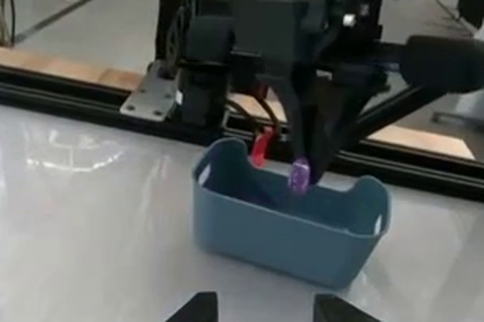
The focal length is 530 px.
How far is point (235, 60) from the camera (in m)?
0.537
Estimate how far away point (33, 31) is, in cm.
305.2
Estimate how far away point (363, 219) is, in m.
0.441
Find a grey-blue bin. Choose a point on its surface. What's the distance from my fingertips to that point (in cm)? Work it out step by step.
Where the fingertips would meet: pixel (268, 316), depth ≈ 11.0 cm
Grey-blue bin: pixel (284, 232), depth ≈ 38.6 cm
Forward = object depth - fingertip depth = 38.6 - 11.0 = 27.6 cm
Right of the fingertips ≈ 3.7 cm
Down from the fingertips ≈ -1.4 cm
Straight-line distance = sqrt(forward^2 + right^2 + down^2) = sqrt(27.6^2 + 3.7^2 + (-1.4)^2) = 27.9 cm
